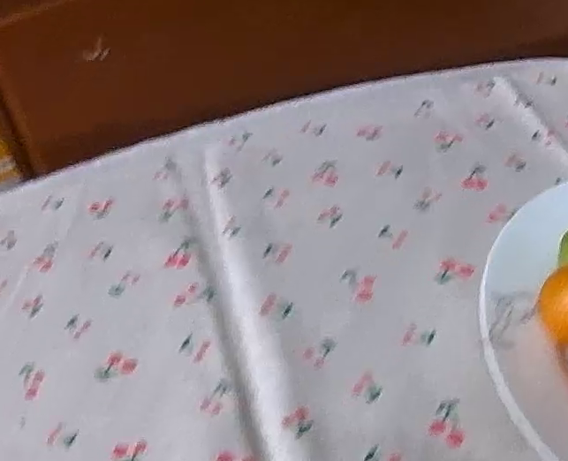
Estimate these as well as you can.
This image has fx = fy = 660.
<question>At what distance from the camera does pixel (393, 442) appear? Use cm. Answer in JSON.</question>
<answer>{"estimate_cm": 23}</answer>
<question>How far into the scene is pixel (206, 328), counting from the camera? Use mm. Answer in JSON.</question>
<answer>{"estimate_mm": 281}</answer>
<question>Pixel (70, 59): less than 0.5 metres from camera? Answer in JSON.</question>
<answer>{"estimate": true}</answer>
